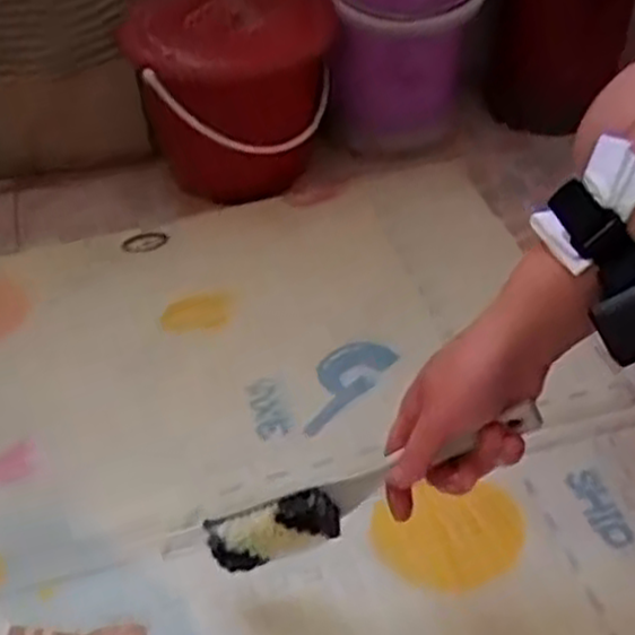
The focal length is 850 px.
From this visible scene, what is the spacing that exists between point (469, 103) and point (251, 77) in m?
0.272

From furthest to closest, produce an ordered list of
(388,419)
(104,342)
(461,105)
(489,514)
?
(461,105)
(104,342)
(388,419)
(489,514)

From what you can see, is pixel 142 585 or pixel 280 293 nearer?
pixel 142 585

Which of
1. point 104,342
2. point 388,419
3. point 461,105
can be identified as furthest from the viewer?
point 461,105

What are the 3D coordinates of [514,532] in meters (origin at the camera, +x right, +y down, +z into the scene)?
(0.153, 0.167, 0.654)

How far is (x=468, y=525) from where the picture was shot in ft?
2.133

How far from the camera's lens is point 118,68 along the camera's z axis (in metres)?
1.064

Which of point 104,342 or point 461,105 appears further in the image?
point 461,105

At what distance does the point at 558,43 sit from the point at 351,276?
358 millimetres

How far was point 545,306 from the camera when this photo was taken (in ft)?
1.612

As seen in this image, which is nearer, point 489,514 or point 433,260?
point 489,514

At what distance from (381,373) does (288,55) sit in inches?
15.51

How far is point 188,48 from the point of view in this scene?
0.880 meters

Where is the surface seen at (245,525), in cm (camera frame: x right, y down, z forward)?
(-4.7, 13.7, 55.2)

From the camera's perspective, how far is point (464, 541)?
64.5 cm

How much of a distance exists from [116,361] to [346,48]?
1.450 feet

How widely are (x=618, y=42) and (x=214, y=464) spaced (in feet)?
2.228

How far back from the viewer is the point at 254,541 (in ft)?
1.806

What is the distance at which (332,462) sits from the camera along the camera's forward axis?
0.709m

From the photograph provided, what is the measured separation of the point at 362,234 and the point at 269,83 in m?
0.194

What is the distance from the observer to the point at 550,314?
493 mm

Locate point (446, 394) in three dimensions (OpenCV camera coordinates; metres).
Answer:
(0.077, 0.046, 0.505)

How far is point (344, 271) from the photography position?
0.918 meters
